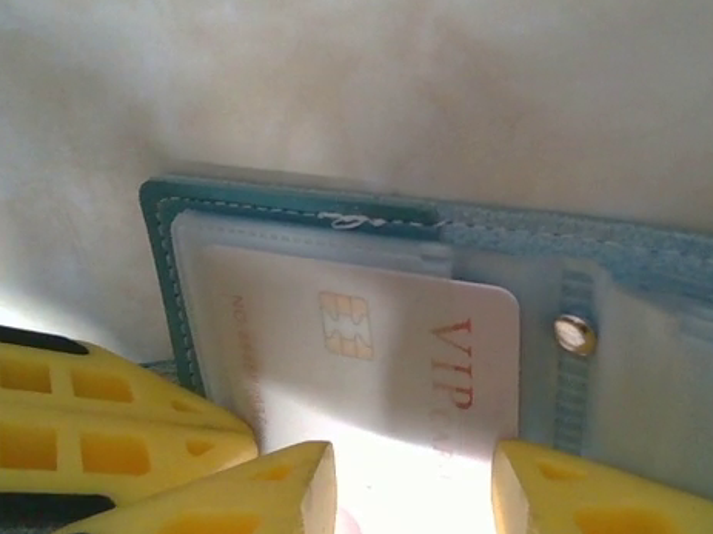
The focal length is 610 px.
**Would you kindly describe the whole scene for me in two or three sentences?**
A teal card holder with stitched edges and translucent plastic sleeves lies on a pale, mottled surface, with a light-coloured card printed with red lettering and a chip design in one sleeve. Yellow gripper fingers with cut-out openings reach in from the bottom of the view. Bright light falls across the lower part of the card, while the rest is in softer shadow.

**Tell me how to nudge the arm so it's aiming right at the metal snap at (x=578, y=331).**
right by 22 millimeters / up by 26 millimeters

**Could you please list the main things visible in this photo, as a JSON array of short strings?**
["teal card holder with clear sleeves", "white VIP card", "round metal snap", "yellow gripper fingers", "pale mottled surface"]

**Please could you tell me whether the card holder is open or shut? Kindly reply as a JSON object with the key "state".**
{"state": "open"}

